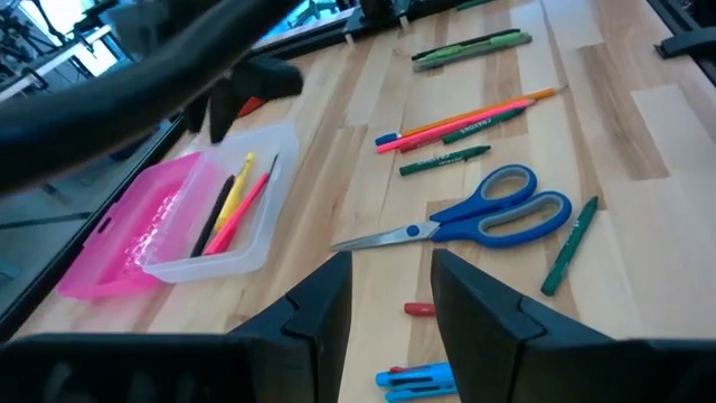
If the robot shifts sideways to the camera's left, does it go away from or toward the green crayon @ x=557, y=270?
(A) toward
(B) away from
B
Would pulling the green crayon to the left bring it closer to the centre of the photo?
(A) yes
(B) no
A
